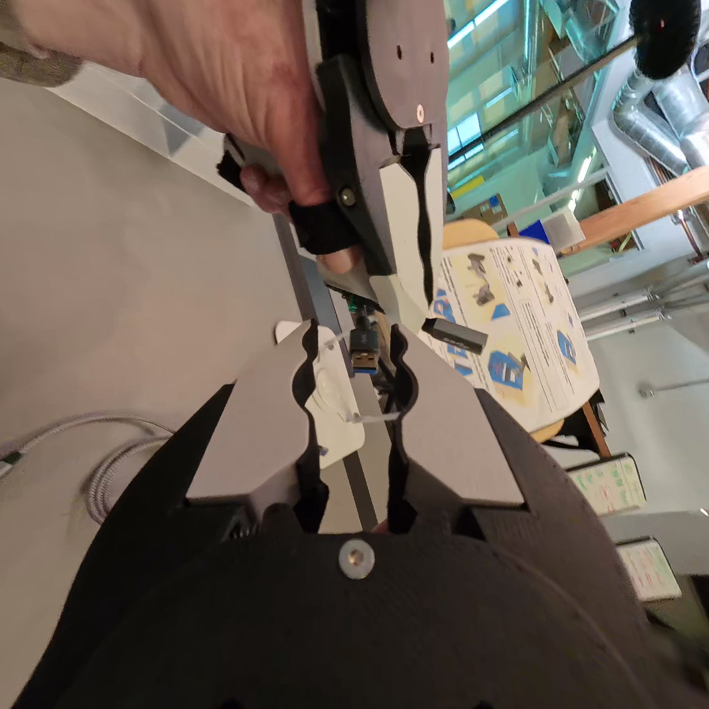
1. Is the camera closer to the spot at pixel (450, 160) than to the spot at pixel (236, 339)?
No
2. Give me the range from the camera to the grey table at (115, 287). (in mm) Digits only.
278
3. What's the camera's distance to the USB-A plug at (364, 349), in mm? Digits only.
151
